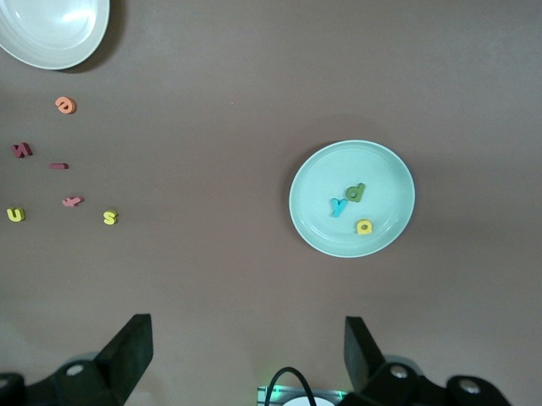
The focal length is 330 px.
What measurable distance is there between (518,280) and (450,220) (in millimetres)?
178

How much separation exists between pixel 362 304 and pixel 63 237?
0.57m

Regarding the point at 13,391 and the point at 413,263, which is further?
the point at 413,263

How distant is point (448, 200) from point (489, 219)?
80mm

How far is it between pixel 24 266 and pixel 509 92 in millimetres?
887

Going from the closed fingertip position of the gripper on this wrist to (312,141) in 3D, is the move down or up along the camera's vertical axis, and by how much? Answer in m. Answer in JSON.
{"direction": "up", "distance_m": 0.159}

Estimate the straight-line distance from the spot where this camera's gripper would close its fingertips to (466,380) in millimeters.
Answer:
96

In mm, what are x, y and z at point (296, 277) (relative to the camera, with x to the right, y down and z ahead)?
(43, 133, 600)

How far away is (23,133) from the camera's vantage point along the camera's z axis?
0.54 metres

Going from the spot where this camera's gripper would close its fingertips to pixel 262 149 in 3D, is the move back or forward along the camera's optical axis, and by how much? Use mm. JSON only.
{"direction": "forward", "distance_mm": 364}

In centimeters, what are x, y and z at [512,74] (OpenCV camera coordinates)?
(34.8, -18.8, 47.1)

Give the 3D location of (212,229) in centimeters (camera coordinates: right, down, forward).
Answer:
(-10.8, 4.5, 57.9)

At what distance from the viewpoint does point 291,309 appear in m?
0.62

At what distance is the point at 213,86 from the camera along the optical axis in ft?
1.64

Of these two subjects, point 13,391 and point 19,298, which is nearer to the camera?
point 13,391

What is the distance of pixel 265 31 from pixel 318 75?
0.10 meters

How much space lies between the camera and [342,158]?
0.52 m

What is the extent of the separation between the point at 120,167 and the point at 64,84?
0.15 meters

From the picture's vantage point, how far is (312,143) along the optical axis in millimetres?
520

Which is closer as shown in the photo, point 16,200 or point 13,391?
point 13,391

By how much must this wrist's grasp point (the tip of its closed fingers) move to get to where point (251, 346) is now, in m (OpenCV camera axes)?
(-0.032, 0.227, 0.494)

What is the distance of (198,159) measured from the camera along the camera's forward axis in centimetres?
53.9

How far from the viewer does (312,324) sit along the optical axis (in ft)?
2.07

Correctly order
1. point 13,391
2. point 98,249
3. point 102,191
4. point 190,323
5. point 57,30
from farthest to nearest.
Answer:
point 190,323 > point 98,249 > point 102,191 > point 57,30 > point 13,391

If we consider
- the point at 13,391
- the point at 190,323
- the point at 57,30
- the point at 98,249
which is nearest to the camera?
the point at 13,391

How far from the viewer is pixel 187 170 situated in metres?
0.55

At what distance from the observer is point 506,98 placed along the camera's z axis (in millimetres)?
482
